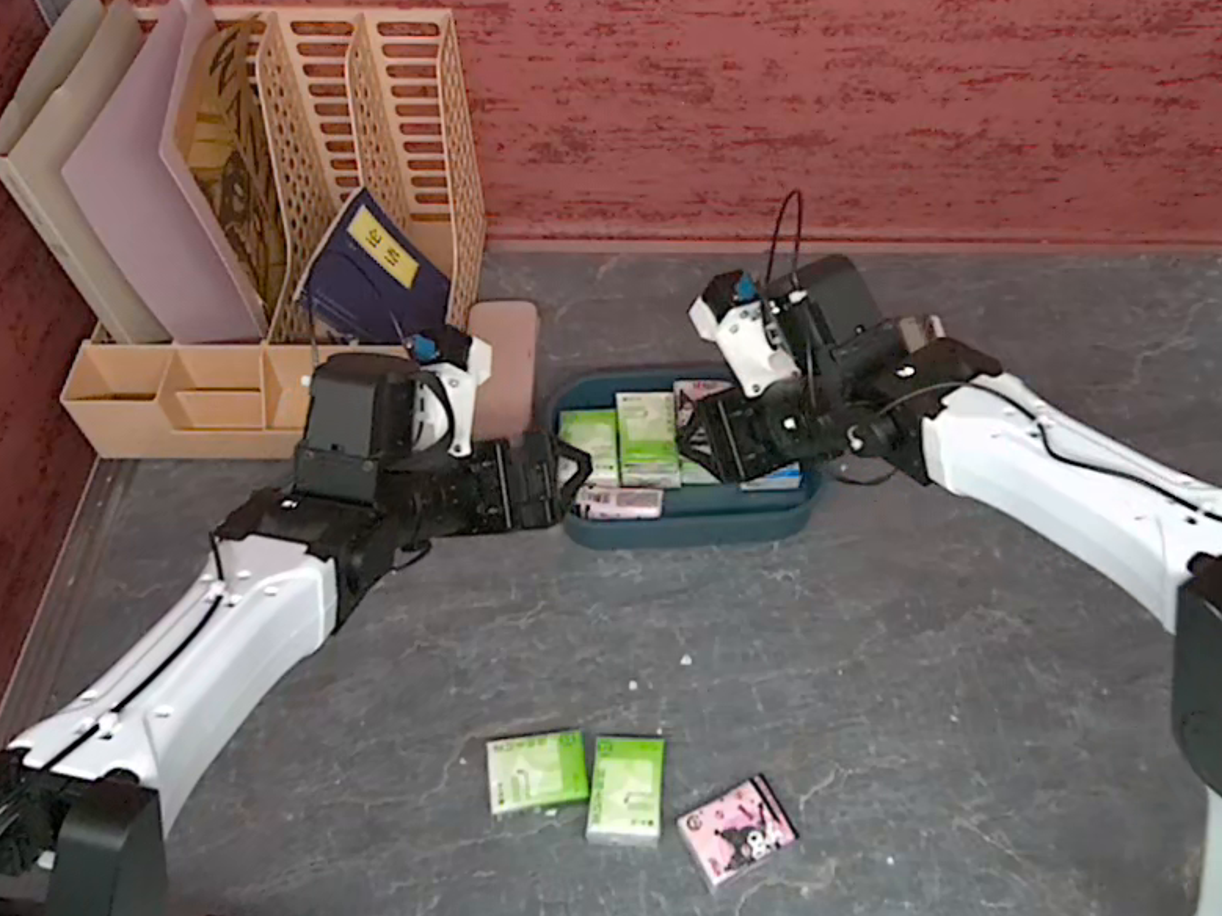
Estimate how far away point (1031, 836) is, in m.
0.855
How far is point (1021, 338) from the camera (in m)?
1.170
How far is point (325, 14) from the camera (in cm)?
104.3
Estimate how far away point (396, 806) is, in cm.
86.2
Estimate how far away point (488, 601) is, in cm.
97.0
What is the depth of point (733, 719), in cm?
91.0
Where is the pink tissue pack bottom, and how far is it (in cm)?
(750, 821), 82.8 cm
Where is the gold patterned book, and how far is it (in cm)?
(221, 149), 101.8 cm
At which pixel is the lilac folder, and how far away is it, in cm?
(121, 171), 92.0 cm
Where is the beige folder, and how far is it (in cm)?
(50, 116), 90.6 cm
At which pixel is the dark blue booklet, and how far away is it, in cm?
(367, 275), 106.8 cm
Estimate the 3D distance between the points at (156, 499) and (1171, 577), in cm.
87.0
